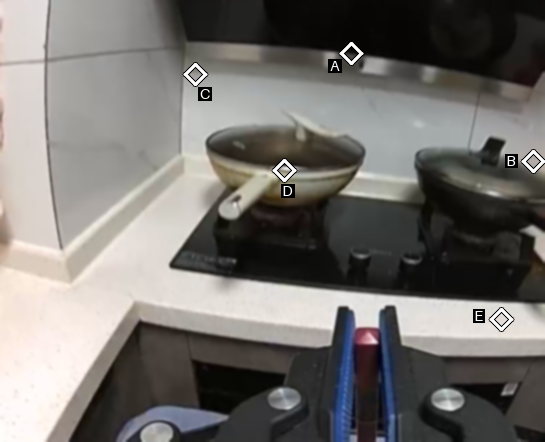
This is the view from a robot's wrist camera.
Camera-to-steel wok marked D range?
Maybe 0.71 meters.
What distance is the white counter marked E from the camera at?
That's 0.61 meters.
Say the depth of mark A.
0.92 meters.
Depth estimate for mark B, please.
About 1.00 meters.
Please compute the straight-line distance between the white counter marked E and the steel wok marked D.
I get 0.45 meters.
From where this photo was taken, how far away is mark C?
About 1.07 meters.
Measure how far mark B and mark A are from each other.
roughly 0.61 meters
